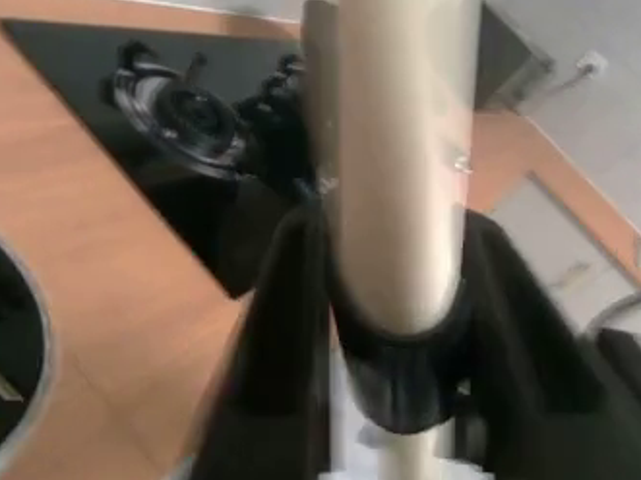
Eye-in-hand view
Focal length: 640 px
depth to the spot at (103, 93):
76 cm
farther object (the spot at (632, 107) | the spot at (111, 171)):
the spot at (632, 107)
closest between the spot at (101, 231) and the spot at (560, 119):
the spot at (101, 231)
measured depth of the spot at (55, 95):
71 cm
